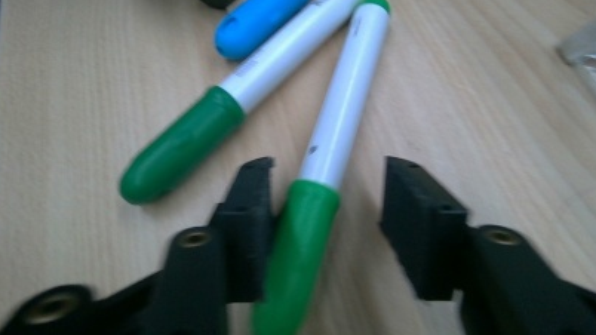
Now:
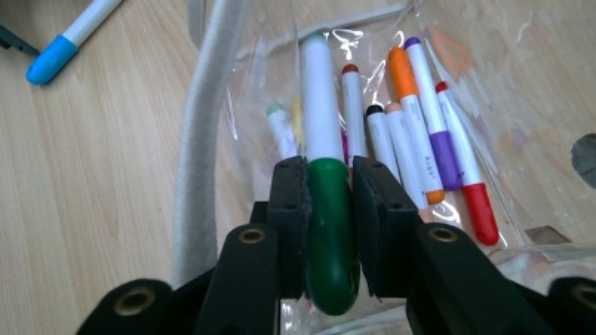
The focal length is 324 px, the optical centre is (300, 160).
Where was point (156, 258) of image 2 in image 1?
out of view
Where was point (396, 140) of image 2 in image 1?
out of view
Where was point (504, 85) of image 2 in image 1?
out of view
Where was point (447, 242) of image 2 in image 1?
on the gripper
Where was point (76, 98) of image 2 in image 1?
[295, 90]
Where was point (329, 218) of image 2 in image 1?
moved
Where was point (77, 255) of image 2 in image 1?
out of view
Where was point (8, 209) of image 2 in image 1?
out of view
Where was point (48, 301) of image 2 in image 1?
out of view
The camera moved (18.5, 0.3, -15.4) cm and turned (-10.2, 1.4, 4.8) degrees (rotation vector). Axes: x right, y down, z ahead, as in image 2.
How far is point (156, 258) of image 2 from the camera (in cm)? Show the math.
In image 1: out of view, so can't triangulate
Depth by eye ≈ 24.8 cm
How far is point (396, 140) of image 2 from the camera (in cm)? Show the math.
In image 1: out of view, so can't triangulate
Depth by eye ≈ 25.7 cm
